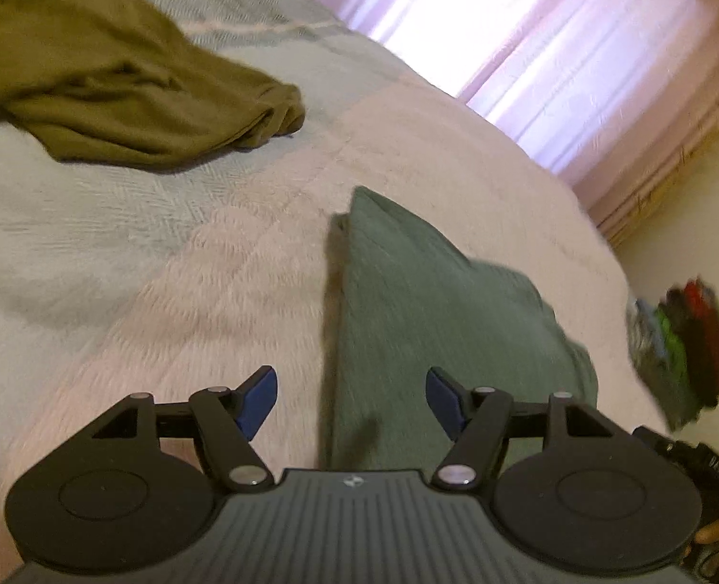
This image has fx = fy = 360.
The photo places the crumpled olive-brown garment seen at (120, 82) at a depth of 190 mm.
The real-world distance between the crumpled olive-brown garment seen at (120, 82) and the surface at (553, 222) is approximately 929 mm.
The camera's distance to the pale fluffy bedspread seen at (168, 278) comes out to 174 mm.
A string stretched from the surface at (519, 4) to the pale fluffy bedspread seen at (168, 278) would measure 1948 mm.
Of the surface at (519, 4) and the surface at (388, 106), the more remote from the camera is the surface at (519, 4).
